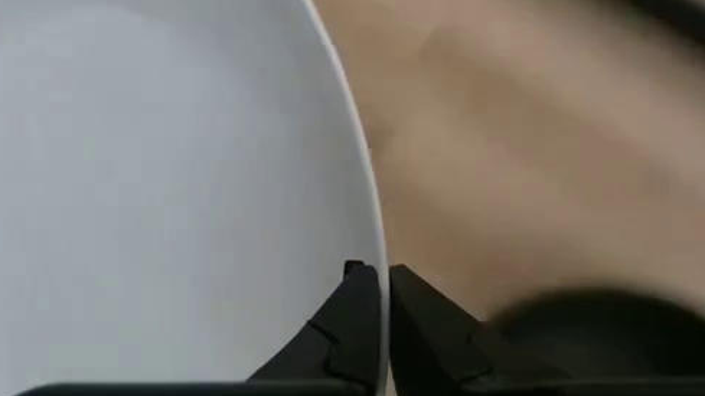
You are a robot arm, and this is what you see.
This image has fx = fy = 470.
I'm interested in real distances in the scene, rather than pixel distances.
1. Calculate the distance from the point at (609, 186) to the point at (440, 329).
9.2in
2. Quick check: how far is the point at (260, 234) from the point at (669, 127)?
9.4in
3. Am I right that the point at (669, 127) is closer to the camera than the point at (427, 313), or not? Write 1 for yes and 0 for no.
0
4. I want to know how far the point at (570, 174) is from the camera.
10.6in
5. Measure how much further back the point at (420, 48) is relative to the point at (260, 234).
5.9in
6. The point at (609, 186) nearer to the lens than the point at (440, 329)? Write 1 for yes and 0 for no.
0
